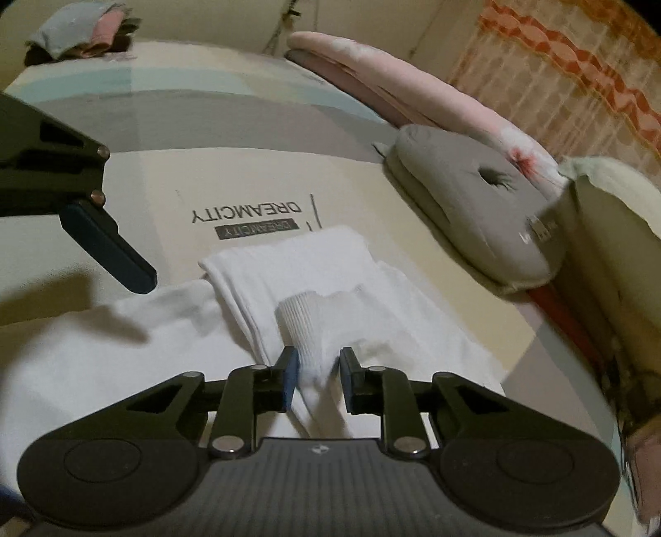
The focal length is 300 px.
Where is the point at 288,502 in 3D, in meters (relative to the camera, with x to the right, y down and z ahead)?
(-0.005, 0.035, 0.040)

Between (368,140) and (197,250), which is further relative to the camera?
(368,140)

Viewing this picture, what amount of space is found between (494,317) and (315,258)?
0.215 metres

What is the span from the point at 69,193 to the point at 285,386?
11.1 centimetres

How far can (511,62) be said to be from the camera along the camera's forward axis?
1.459 meters

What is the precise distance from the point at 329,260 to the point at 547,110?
2255 millimetres

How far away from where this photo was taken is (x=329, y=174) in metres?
0.355

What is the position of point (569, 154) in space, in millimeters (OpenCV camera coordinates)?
(1646, -849, 1396)

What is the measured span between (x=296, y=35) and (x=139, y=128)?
3.437 ft

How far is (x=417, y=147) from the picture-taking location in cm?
38.4

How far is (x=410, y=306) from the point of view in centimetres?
24.3

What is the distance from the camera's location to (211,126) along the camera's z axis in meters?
0.330

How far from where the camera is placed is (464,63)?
5.725 feet

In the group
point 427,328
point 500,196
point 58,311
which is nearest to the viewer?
point 58,311

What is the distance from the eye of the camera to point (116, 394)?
0.380 feet

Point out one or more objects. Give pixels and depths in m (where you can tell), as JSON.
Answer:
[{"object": "long band", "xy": [289, 264]}, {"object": "sleeve cuff", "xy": [308, 326], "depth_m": 0.159}]

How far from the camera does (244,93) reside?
1.540 feet

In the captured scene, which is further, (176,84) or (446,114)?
(446,114)
